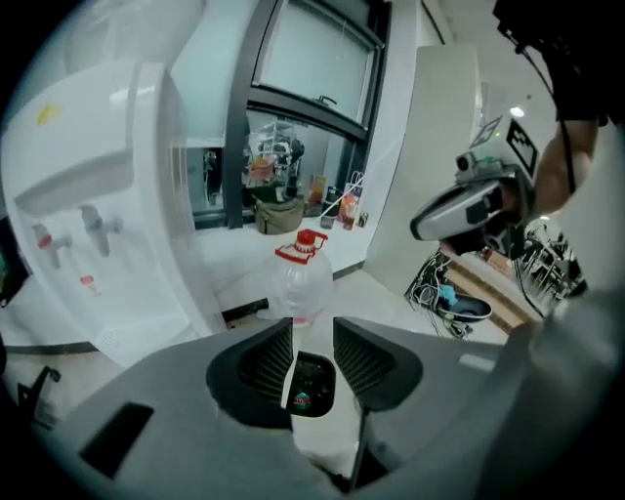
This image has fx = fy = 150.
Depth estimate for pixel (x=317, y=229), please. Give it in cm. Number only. 89.6
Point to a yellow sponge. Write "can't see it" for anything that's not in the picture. can't see it
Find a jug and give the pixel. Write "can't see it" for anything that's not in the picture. (x=297, y=282)
